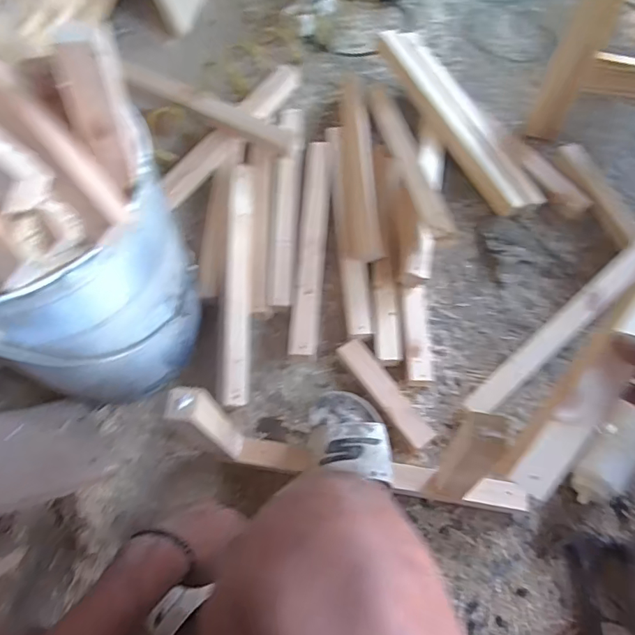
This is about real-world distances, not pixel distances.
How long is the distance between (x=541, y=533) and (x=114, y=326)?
624mm

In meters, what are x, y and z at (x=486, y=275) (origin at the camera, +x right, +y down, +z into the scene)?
(0.289, -0.071, 0.820)

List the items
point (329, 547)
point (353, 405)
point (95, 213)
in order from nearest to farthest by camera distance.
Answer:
point (329, 547) < point (95, 213) < point (353, 405)

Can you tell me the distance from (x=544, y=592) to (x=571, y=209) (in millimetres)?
618

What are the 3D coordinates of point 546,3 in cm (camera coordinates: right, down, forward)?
(54.3, -74.5, 113.4)

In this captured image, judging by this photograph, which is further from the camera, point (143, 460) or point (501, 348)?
point (501, 348)

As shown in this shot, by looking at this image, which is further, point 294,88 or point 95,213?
point 294,88

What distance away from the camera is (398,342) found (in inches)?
29.48

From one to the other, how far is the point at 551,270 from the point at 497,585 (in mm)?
502

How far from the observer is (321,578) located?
7.05 inches

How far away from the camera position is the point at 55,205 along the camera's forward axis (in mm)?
400

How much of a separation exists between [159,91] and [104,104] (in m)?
0.501

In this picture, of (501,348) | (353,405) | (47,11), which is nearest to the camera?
(353,405)

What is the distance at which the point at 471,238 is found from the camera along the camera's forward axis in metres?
0.875

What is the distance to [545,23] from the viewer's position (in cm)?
111.7

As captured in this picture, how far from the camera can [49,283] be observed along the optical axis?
1.406ft

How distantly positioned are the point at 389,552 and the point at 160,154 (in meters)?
0.968

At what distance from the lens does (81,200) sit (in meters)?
0.401

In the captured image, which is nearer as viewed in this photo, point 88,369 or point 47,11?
point 88,369

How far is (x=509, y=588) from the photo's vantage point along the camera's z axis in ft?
2.079

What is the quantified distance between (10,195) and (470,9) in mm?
1160

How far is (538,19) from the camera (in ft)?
3.677

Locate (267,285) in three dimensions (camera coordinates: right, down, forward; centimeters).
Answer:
(-8.3, -5.4, 79.6)
